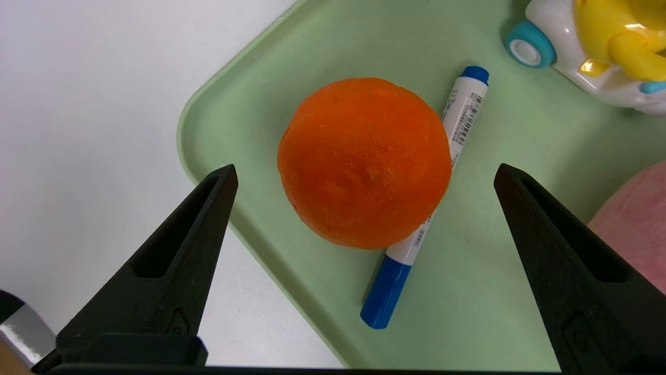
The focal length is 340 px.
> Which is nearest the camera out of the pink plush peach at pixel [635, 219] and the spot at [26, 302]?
pink plush peach at pixel [635, 219]
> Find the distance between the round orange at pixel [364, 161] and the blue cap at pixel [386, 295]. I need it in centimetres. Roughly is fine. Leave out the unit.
9
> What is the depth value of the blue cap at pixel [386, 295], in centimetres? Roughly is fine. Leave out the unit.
18
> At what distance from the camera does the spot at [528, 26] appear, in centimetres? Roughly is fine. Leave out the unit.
16
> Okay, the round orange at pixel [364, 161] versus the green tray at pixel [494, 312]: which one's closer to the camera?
round orange
